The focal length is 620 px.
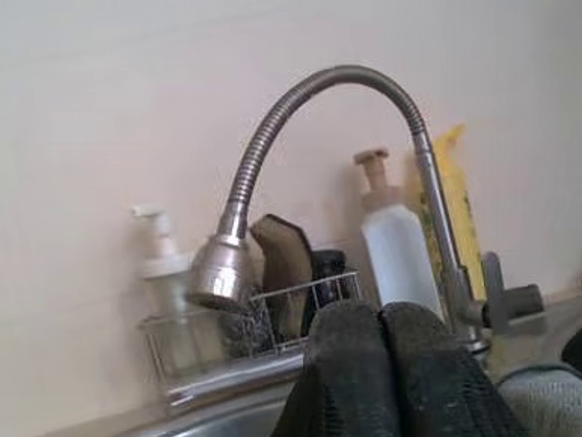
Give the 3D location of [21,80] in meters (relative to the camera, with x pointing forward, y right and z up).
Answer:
(0.590, -0.245, 0.125)

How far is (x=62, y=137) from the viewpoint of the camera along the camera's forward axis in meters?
0.588

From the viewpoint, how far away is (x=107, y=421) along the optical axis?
553mm

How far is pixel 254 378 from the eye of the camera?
0.515m

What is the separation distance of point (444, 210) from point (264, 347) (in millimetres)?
194

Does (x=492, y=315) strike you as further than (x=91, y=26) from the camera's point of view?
No

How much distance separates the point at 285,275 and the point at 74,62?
283 millimetres

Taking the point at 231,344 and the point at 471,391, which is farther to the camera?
the point at 231,344

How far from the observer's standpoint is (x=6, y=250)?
0.574 metres

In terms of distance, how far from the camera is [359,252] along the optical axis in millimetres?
582

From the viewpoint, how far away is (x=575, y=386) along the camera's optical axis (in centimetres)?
35.2

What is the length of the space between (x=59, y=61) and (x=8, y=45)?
4.6 centimetres

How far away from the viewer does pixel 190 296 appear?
348 millimetres

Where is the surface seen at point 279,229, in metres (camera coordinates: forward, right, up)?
(0.529, -0.009, -0.010)

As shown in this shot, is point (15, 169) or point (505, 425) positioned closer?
point (505, 425)

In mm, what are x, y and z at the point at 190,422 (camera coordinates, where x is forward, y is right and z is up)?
(485, -80, -163)

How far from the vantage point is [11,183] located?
1.901ft

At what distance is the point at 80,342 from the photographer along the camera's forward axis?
1.882 ft

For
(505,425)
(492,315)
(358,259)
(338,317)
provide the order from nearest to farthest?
(505,425) < (338,317) < (492,315) < (358,259)

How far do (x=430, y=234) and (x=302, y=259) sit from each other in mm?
138

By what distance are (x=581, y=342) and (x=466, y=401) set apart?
0.488 m

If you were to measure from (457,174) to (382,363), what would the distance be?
0.542 metres

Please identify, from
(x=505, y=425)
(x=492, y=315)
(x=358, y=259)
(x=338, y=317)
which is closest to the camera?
(x=505, y=425)
